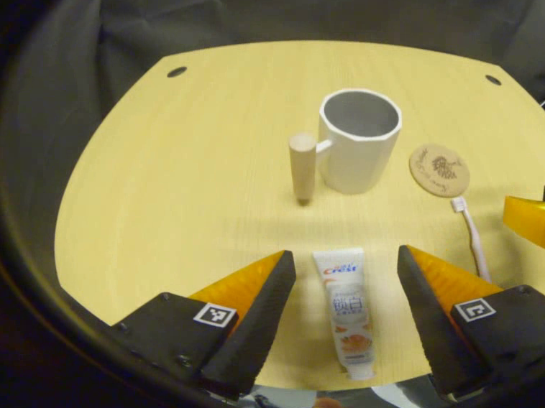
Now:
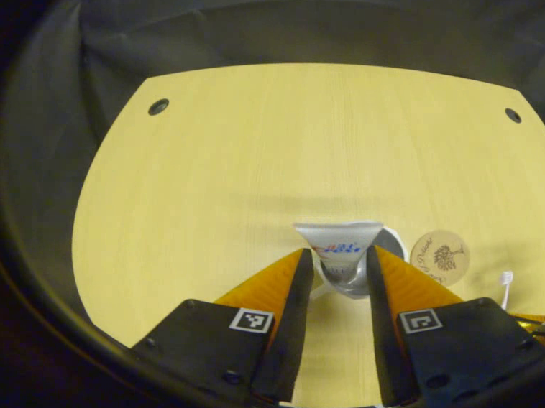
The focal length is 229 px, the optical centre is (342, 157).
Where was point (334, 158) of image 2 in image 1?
[318, 91]
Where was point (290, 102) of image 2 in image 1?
[289, 62]
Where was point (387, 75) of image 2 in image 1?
[373, 48]
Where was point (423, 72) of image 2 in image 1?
[406, 47]
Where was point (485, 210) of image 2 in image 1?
[452, 136]
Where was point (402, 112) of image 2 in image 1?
[380, 69]
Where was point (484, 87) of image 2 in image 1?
[466, 61]
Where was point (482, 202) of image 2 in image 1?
[449, 130]
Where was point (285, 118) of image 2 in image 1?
[284, 70]
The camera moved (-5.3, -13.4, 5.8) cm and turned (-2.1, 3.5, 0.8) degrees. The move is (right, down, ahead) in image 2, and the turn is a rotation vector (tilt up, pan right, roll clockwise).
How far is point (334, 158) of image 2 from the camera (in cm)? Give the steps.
Match in image 1: (318, 91)
Lens distortion: too large to triangulate
Depth ≈ 29.3 cm
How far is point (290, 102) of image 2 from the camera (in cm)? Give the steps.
Match in image 1: (289, 62)
Lens distortion: too large to triangulate
Depth ≈ 35.4 cm
